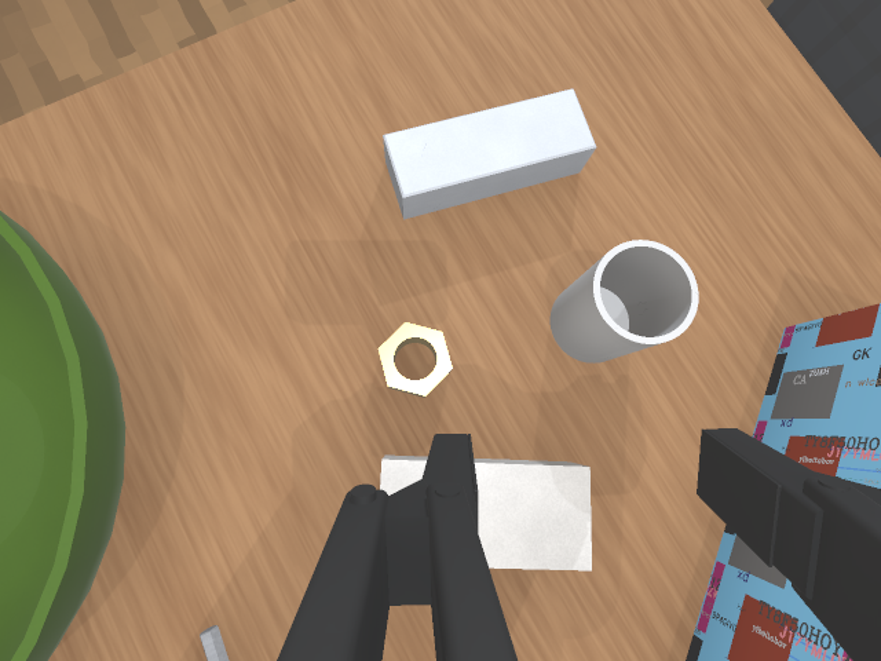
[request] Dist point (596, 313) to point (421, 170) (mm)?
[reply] 89 mm
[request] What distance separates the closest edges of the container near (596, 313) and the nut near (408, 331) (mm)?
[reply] 46 mm
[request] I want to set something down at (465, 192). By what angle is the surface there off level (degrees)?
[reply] 90 degrees
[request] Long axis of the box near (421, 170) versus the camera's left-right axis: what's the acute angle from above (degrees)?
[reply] 17 degrees
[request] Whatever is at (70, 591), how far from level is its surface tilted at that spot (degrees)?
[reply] 83 degrees
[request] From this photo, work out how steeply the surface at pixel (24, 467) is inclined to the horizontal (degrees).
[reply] 0 degrees
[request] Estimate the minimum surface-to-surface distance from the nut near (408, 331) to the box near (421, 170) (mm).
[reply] 48 mm
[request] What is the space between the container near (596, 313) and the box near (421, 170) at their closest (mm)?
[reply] 49 mm
